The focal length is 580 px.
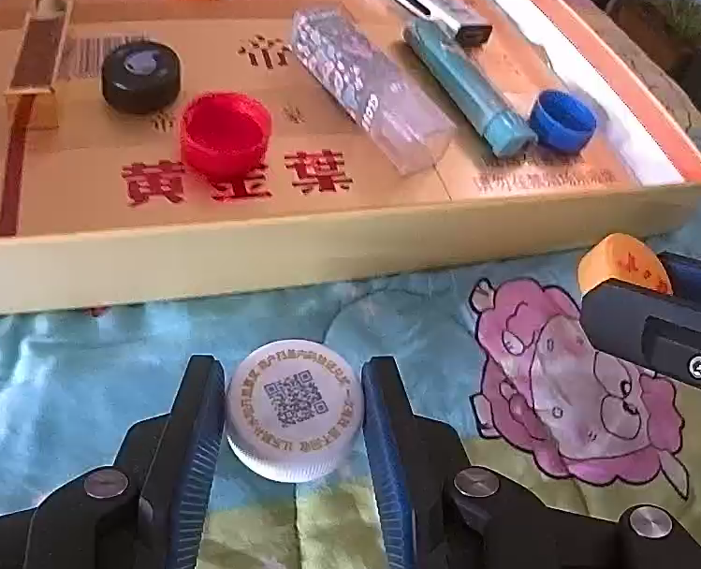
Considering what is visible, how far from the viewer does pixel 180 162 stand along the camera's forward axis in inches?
7.25

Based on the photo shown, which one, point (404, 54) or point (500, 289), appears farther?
point (404, 54)

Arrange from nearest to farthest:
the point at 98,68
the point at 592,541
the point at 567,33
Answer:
the point at 592,541 < the point at 98,68 < the point at 567,33

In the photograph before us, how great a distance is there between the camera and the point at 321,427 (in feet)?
0.386

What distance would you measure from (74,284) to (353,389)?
0.075 meters

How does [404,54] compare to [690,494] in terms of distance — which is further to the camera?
[404,54]

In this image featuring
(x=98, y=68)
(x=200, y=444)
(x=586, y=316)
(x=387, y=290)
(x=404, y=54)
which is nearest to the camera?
(x=200, y=444)

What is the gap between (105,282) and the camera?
138 mm

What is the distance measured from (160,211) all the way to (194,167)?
0.068 feet

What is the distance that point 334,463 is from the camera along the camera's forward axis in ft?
0.385

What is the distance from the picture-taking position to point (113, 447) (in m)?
0.128

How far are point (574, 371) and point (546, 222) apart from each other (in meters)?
0.049

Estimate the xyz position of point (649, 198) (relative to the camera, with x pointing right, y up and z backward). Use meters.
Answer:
(0.112, 0.029, -0.193)

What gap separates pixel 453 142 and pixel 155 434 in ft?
0.557

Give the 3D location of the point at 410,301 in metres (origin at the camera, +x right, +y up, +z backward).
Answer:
(0.018, -0.005, -0.175)

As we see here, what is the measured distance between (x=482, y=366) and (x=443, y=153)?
0.083 m

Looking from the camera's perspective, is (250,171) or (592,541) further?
(250,171)

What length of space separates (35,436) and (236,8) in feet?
0.679

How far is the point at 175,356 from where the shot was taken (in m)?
0.144

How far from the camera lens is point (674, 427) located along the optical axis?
0.170m

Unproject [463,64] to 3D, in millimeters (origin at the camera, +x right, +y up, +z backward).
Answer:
(50, 94, -233)

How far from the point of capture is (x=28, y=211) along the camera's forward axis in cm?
15.9

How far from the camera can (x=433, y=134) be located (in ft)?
0.637
